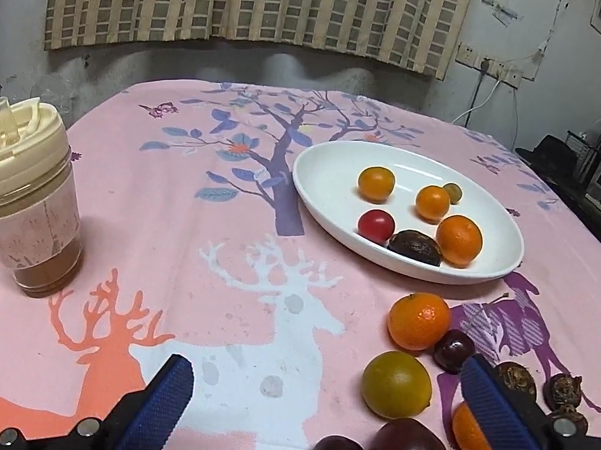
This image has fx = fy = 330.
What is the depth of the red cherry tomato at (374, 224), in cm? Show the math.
Real size ≈ 3.1 cm
Opposite edges: (360, 217), (393, 233)
Apparent size = sqrt((393 - 360)^2 + (233 - 217)^2) = 37 px
Depth = focal length * real size / apparent size = 330 * 3.1 / 37 = 27.6 cm
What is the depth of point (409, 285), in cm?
26.1
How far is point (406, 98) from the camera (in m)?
1.100
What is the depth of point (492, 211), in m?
0.367
